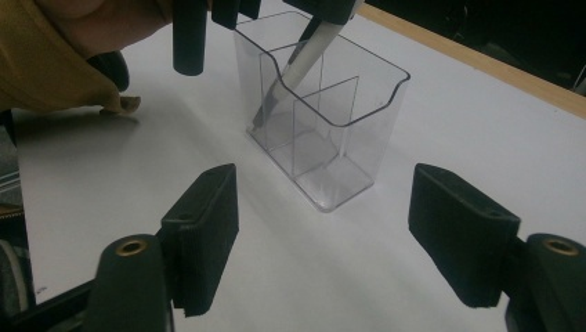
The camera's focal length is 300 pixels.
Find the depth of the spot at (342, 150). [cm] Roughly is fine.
19 cm

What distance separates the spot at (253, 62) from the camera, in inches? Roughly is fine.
9 in

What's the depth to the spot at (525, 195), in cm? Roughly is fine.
25 cm

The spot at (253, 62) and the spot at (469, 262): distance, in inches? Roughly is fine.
7 in

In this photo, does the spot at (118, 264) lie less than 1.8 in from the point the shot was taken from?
No

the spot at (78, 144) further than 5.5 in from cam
Yes

